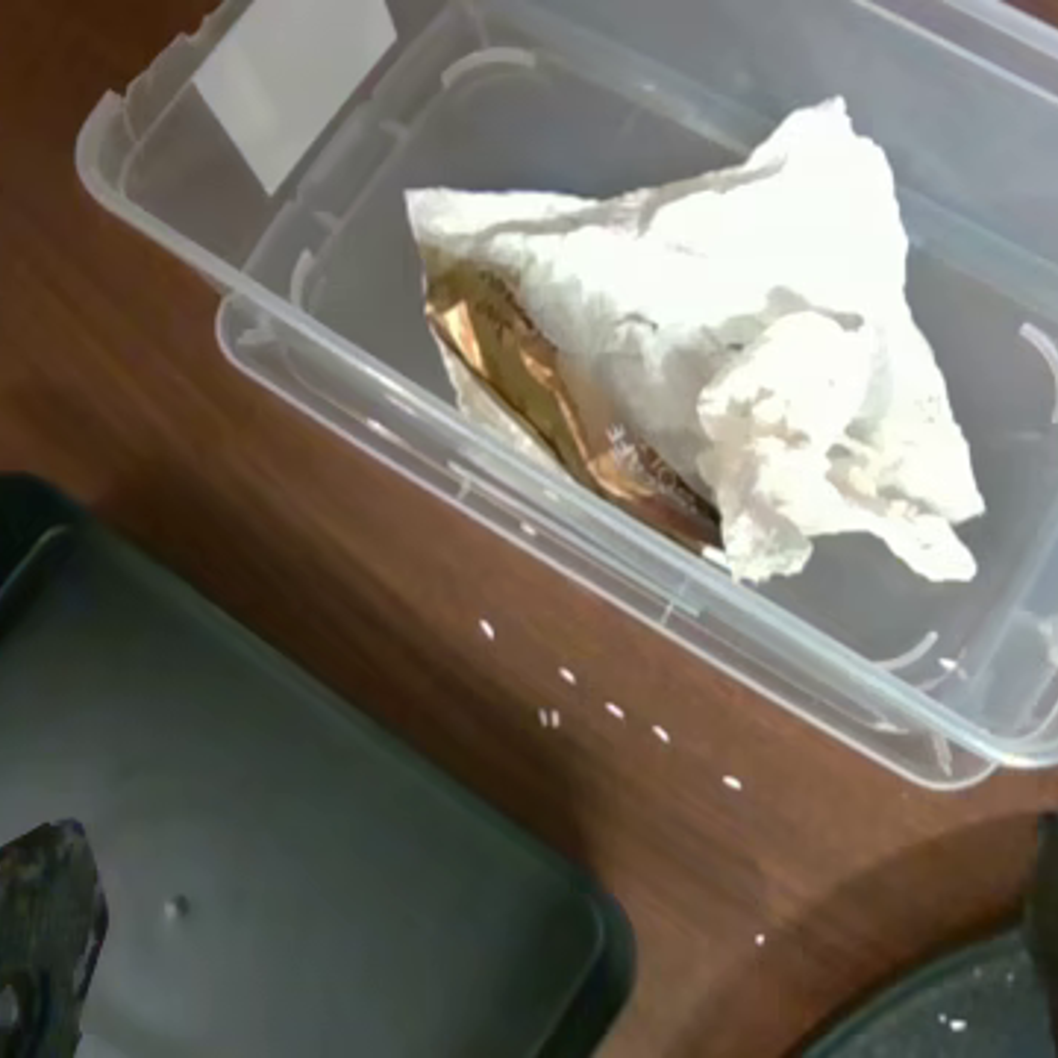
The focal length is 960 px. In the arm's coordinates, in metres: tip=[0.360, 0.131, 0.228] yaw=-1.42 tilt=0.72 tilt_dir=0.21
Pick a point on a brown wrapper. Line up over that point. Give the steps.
Brown wrapper: pixel (486, 327)
Going straight down, the gripper lands at: (598, 810)
Offset right in the picture ≈ -0.040 m
Offset up in the picture ≈ 0.164 m
Picture right, in the arm's axes = (cos(yaw), sin(yaw)) = (cos(-1.42), sin(-1.42)) = (0.150, -0.989)
Picture up, in the arm's axes = (-sin(yaw), cos(yaw)) = (0.989, 0.150)
Move = offset right × picture right + offset up × picture up = -0.040 × (0.150, -0.989) + 0.164 × (0.989, 0.150) = (0.156, 0.064) m
Goal = tip + move = (0.360, 0.131) + (0.156, 0.064) = (0.516, 0.195) m
Distance to move = √(0.156² + 0.064²) = 0.169 m
Already lined up (within 0.02 m)? 0.169 ≥ 0.02, so no
